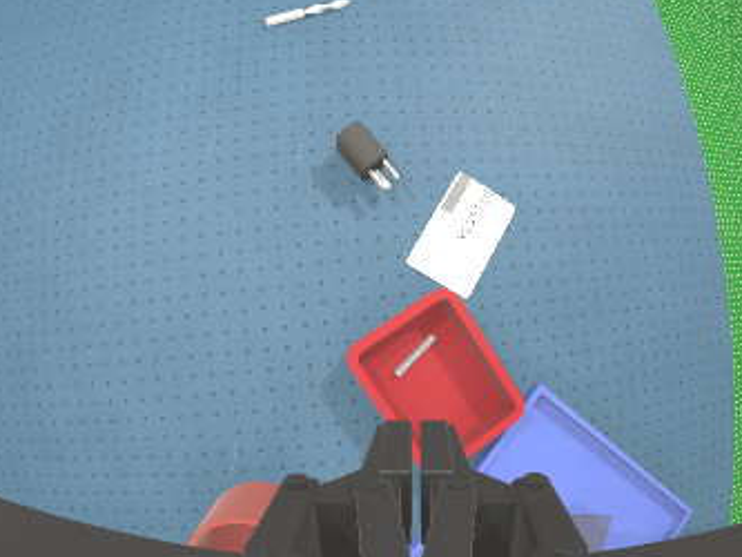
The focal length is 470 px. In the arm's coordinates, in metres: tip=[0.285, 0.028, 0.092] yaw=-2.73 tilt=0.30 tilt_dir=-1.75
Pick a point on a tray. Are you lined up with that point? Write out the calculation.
Tray: at (437, 373)
Spot straight below the gripper: (367, 382)
Offset right in the picture ≈ 0.054 m
Offset up in the picture ≈ 0.004 m
Picture right, in the arm's axes = (cos(yaw), sin(yaw)) = (cos(-2.73), sin(-2.73)) = (-0.916, -0.400)
Picture up, in the arm's axes = (-sin(yaw), cos(yaw)) = (0.400, -0.916)
Move = offset right × picture right + offset up × picture up = 0.054 × (-0.916, -0.400) + 0.004 × (0.400, -0.916) = (-0.048, -0.025) m
Goal = tip + move = (0.285, 0.028) + (-0.048, -0.025) = (0.237, 0.003) m
Distance to move = √((-0.048)² + (-0.025)²) = 0.054 m
Lined up (within 0.02 m)? 0.054 ≥ 0.02, so no
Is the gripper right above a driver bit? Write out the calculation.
Driver bit: at (415, 355)
Spot straight below the gripper: (367, 382)
Offset right in the picture ≈ 0.036 m
Offset up in the picture ≈ 0.018 m
Picture right, in the arm's axes = (cos(yaw), sin(yaw)) = (cos(-2.73), sin(-2.73)) = (-0.916, -0.400)
Picture up, in the arm's axes = (-sin(yaw), cos(yaw)) = (0.400, -0.916)
Move = offset right × picture right + offset up × picture up = 0.036 × (-0.916, -0.400) + 0.018 × (0.400, -0.916) = (-0.026, -0.031) m
Goal = tip + move = (0.285, 0.028) + (-0.026, -0.031) = (0.259, -0.003) m
Distance to move = √((-0.026)² + (-0.031)²) = 0.040 m
Lined up (within 0.02 m)? 0.040 ≥ 0.02, so no
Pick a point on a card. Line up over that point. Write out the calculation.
Card: at (462, 235)
Spot straight below the gripper: (367, 382)
Offset right in the picture ≈ 0.074 m
Offset up in the picture ≈ 0.109 m
Picture right, in the arm's axes = (cos(yaw), sin(yaw)) = (cos(-2.73), sin(-2.73)) = (-0.916, -0.400)
Picture up, in the arm's axes = (-sin(yaw), cos(yaw)) = (0.400, -0.916)
Move = offset right × picture right + offset up × picture up = 0.074 × (-0.916, -0.400) + 0.109 × (0.400, -0.916) = (-0.024, -0.129) m
Goal = tip + move = (0.285, 0.028) + (-0.024, -0.129) = (0.261, -0.101) m
Distance to move = √((-0.024)² + (-0.129)²) = 0.131 m
Lined up before moving (within 0.02 m)? 0.131 ≥ 0.02, so no
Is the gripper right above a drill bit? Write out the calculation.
Drill bit: at (299, 12)
Spot straight below the gripper: (367, 382)
Offset right in the picture ≈ -0.064 m
Offset up in the picture ≈ 0.304 m
Picture right, in the arm's axes = (cos(yaw), sin(yaw)) = (cos(-2.73), sin(-2.73)) = (-0.916, -0.400)
Picture up, in the arm's axes = (-sin(yaw), cos(yaw)) = (0.400, -0.916)
Move = offset right × picture right + offset up × picture up = -0.064 × (-0.916, -0.400) + 0.304 × (0.400, -0.916) = (0.180, -0.253) m
Goal = tip + move = (0.285, 0.028) + (0.180, -0.253) = (0.465, -0.225) m
Distance to move = √(0.180² + (-0.253)²) = 0.310 m
Lined up (within 0.02 m)? 0.310 ≥ 0.02, so no
